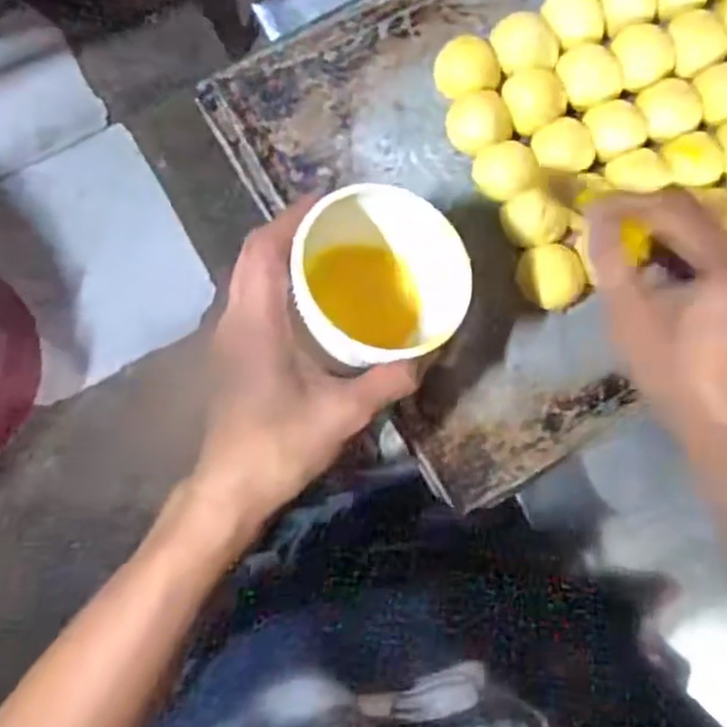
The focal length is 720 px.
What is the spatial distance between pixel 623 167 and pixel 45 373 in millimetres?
1210

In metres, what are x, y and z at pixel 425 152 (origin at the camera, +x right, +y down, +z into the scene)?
(0.045, -0.147, 0.486)

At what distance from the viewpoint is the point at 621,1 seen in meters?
0.462

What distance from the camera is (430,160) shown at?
48.6cm

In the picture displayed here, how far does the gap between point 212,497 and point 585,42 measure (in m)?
0.376

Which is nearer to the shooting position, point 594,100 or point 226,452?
point 226,452

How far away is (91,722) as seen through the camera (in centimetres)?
35.3

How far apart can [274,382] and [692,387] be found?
0.681 ft

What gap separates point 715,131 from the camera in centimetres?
46.9

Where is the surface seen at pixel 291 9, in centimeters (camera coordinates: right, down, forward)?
(-4.6, -24.6, 49.5)

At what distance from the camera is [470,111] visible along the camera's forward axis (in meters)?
0.477

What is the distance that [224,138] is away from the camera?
1.637 ft

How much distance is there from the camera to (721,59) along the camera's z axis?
1.514ft

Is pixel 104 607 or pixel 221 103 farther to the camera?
pixel 221 103

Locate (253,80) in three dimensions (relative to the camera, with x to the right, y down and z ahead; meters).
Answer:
(-0.069, -0.191, 0.488)

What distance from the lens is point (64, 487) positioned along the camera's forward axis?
1488 millimetres

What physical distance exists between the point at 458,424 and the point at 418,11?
288 mm

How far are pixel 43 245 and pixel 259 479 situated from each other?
1241mm

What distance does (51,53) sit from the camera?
53.68 inches

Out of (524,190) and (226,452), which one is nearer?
(226,452)

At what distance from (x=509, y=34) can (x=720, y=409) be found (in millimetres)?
296
